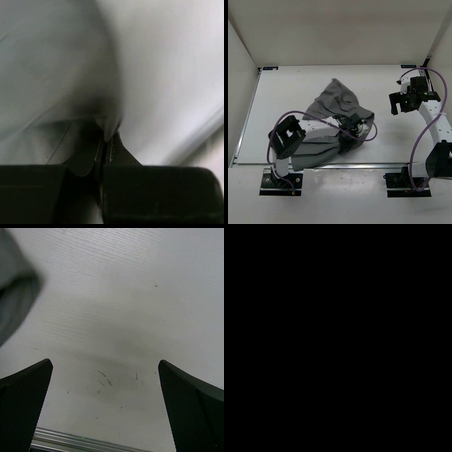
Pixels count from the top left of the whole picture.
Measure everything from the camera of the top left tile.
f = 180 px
Input: With respect to the gripper, is the clothing at 39,70 located on the left or on the right?
Output: left
